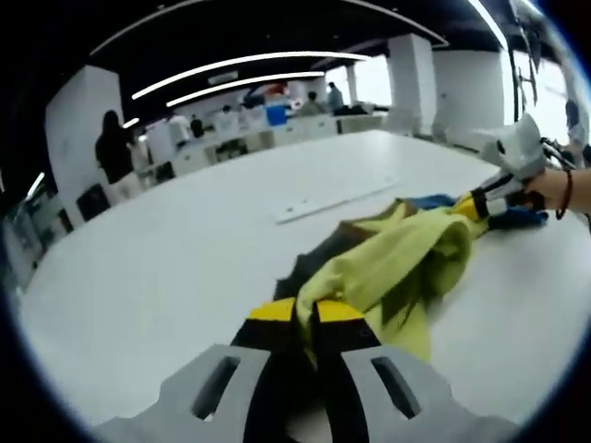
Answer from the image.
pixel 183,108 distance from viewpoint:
4.61 m
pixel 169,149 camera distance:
1.66 m
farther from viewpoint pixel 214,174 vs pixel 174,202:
pixel 214,174
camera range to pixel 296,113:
4.28 m
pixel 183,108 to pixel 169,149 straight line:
4.60 m
